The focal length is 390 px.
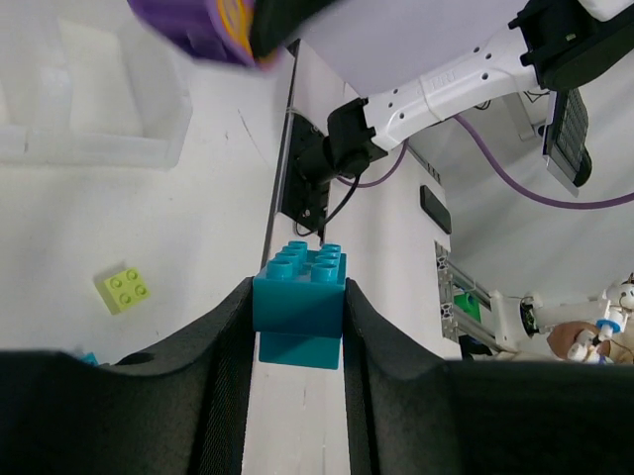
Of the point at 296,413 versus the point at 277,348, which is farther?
the point at 296,413

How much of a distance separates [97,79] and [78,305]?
0.767 ft

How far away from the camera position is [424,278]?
2.791ft

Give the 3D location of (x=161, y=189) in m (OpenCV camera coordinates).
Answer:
(-0.167, -0.055, 0.419)

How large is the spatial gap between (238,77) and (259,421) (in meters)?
0.47

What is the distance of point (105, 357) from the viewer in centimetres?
33.1

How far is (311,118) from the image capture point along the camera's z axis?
0.68 m

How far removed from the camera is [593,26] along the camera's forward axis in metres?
0.36

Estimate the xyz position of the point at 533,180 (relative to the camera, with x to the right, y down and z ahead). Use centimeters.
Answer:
(66.5, -18.1, 117.4)

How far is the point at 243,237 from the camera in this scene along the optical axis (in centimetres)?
48.8

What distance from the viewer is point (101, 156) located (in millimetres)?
351

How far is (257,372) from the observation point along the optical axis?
0.44m

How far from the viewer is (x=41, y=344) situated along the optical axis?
30.0 centimetres

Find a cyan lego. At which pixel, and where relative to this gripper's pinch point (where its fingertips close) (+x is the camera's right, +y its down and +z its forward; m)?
(299, 295), offset (0.001, 0.001, -0.022)

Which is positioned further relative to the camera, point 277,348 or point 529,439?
point 277,348

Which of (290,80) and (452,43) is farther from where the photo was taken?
(452,43)

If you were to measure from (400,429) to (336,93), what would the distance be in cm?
79.0

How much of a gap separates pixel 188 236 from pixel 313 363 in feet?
1.07
